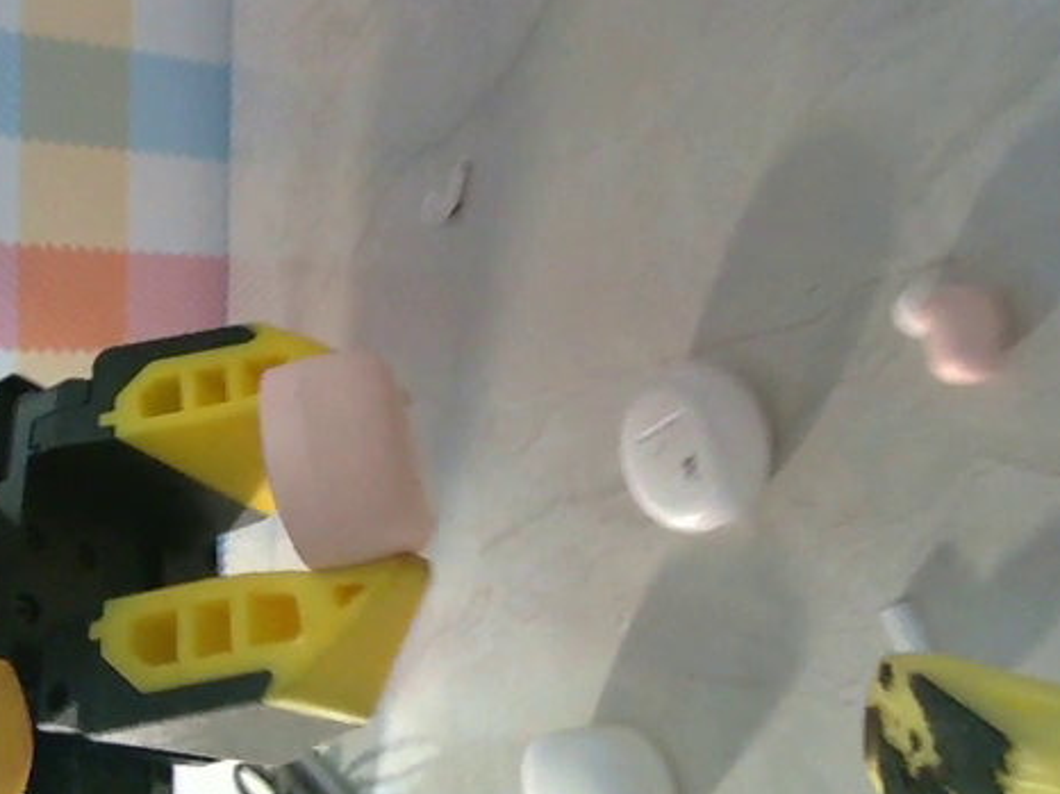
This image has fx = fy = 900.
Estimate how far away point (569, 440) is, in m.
0.334
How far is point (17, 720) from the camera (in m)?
0.093
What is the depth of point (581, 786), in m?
0.291
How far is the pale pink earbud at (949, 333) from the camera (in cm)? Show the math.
Actual span ≈ 2.1 cm
Edges: (942, 380), (958, 285)
Span in the image = √((958 − 942)² + (380 − 285)²) = 96 px
Depth = focal length × actual span ÷ span in the image = 900 × 2.1 ÷ 96 = 19.7 cm
